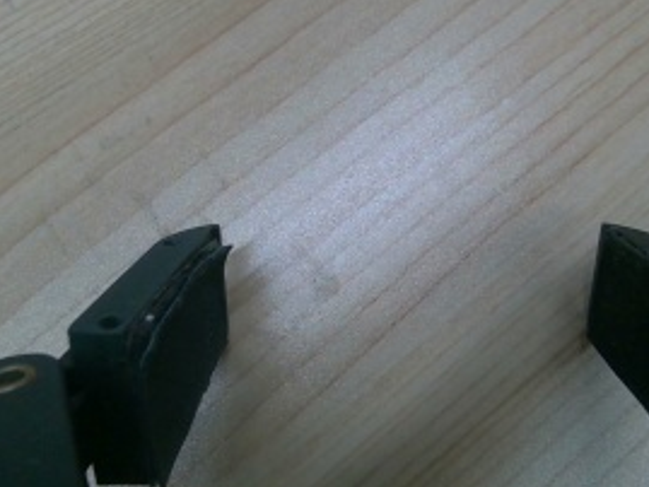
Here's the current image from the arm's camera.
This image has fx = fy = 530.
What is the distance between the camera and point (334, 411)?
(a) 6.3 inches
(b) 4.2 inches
(b) 4.2 inches
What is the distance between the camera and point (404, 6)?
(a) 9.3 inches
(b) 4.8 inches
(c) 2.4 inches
(b) 4.8 inches
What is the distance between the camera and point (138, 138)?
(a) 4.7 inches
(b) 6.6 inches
(a) 4.7 inches
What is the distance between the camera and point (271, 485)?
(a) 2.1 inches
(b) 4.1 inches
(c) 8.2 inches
(b) 4.1 inches
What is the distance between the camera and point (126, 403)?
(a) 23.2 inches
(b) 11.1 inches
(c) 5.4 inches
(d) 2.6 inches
(d) 2.6 inches
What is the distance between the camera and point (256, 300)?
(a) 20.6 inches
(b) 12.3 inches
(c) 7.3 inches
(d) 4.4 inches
(d) 4.4 inches
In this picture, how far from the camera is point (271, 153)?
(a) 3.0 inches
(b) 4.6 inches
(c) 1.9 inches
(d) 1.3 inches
(b) 4.6 inches
